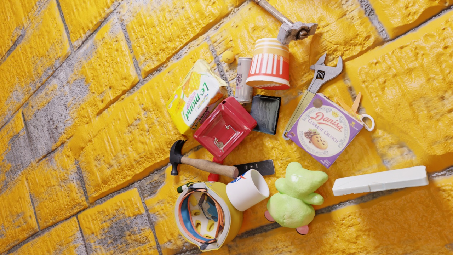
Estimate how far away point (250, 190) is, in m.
0.912
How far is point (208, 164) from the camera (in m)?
1.048
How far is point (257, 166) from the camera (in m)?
1.010
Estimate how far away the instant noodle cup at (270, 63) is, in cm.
92.1
